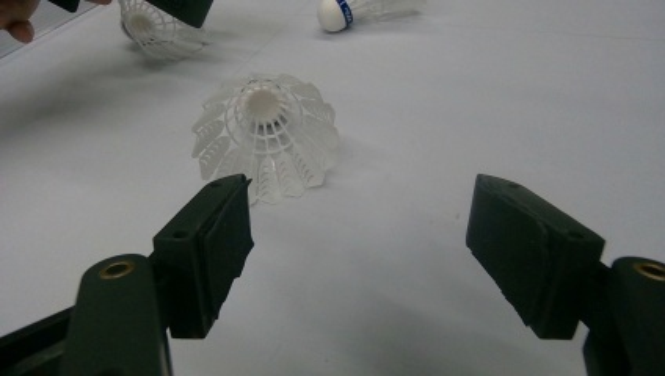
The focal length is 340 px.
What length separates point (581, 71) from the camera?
20.1 centimetres

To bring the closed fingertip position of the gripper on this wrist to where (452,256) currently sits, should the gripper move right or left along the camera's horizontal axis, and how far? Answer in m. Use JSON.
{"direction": "right", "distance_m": 0.039}

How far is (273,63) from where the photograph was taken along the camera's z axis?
252mm

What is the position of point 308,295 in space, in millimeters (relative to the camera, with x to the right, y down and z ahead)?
(-9, 42, 132)

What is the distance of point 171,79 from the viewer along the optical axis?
0.256m

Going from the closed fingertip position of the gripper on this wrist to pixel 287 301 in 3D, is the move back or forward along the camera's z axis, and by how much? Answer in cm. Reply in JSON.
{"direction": "forward", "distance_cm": 1.9}

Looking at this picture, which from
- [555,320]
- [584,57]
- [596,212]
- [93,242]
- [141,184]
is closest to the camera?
[555,320]

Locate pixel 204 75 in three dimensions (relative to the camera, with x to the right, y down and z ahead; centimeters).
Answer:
(-9.5, -8.3, 25.3)

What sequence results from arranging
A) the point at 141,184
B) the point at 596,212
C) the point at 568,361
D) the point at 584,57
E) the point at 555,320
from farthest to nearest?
the point at 584,57 > the point at 141,184 > the point at 596,212 > the point at 568,361 > the point at 555,320

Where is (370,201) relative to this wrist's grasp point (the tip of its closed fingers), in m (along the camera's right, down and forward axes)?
(0.009, 0.000, 0.045)

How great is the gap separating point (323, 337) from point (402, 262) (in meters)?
0.042

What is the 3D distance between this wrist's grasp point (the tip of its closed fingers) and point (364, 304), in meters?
0.040

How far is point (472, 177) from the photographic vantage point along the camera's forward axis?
159 millimetres

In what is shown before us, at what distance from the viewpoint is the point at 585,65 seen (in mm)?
204

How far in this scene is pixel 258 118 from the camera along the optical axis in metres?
0.162

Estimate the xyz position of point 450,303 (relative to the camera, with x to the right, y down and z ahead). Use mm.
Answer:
(43, 42, 123)

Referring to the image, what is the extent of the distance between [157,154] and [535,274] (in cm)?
19.9

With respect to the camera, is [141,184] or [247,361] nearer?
[247,361]

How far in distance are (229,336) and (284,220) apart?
0.175 ft

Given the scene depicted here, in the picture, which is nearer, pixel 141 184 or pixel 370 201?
pixel 370 201

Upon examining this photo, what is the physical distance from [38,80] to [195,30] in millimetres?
135

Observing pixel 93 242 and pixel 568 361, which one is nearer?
pixel 568 361

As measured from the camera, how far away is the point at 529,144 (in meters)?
0.168

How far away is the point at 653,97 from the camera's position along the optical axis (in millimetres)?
179

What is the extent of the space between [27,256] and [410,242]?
0.181 m

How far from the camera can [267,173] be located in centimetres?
16.8
